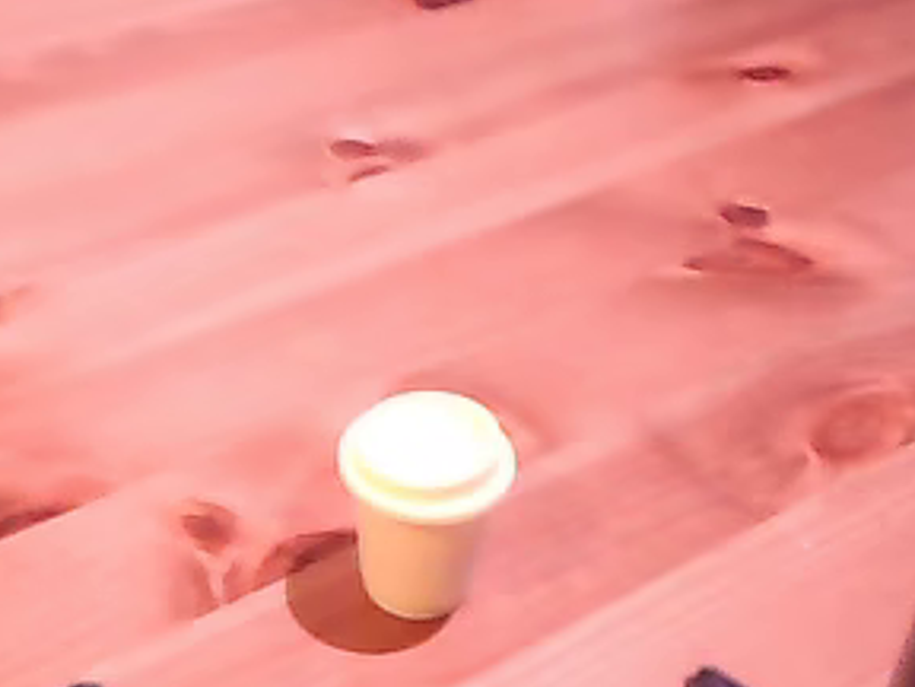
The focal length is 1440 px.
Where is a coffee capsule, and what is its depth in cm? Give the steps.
Position in the image: (427, 500)
Edge pixels: (427, 392), (427, 621)
Apparent span = 621 - 392 = 229 px
True span ≈ 5.1 cm
Distance from the camera = focal length * true span / apparent span = 1440 * 5.1 / 229 = 32.1 cm
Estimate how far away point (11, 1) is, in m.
0.563
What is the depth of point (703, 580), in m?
0.329
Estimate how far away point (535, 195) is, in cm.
46.1
